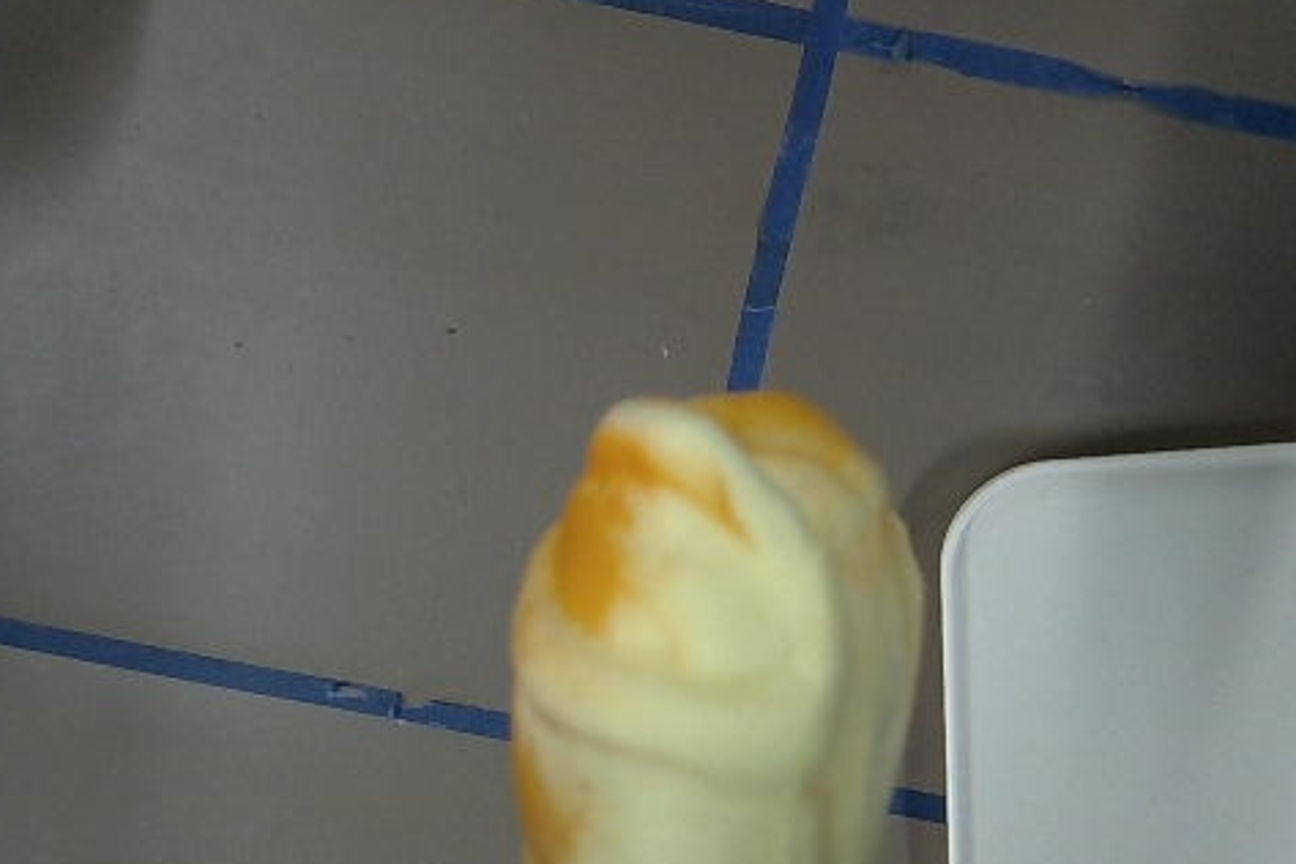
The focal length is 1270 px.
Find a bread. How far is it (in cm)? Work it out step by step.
Location: (714, 638)
Edges: (515, 747), (900, 747)
Span in pixels = 900 - 515 = 385 px
Physical span ≈ 4.9 cm
Depth = focal length * physical span / span in pixels = 1270 * 4.9 / 385 = 16.2 cm
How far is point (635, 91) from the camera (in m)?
0.380
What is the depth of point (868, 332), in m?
0.394
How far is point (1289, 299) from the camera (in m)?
0.388
